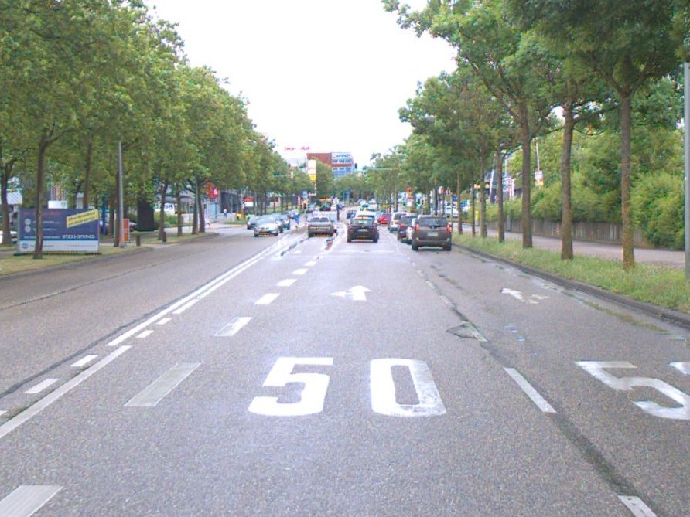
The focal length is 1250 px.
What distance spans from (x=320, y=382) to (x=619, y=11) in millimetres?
9030

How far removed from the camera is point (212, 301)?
2220 centimetres

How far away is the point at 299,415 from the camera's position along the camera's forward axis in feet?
31.7

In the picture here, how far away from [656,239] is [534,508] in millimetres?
43907

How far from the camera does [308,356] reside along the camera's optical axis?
13481 mm

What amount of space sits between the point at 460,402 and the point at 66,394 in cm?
336

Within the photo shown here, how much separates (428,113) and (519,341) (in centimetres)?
4823

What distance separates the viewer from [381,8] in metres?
43.5

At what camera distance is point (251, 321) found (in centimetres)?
1797

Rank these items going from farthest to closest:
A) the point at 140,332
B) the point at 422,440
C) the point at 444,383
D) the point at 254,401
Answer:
1. the point at 140,332
2. the point at 444,383
3. the point at 254,401
4. the point at 422,440

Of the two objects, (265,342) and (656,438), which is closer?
(656,438)

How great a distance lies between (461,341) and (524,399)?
4.77 m

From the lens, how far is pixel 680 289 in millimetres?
20813

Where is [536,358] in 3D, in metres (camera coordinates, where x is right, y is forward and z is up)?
(2.09, 13.60, -1.04)

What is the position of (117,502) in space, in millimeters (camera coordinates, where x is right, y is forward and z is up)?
(-1202, 6724, -1234)

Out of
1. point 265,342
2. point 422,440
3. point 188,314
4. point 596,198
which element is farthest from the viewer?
point 596,198

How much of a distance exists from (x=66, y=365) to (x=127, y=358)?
0.76m

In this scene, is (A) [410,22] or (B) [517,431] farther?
(A) [410,22]

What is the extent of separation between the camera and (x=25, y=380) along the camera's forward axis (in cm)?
1184

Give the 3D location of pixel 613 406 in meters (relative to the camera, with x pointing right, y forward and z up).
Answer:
(2.22, 10.28, -1.16)

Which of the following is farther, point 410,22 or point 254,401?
point 410,22

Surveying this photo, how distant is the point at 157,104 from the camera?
51.7 meters

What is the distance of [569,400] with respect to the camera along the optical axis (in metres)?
10.5
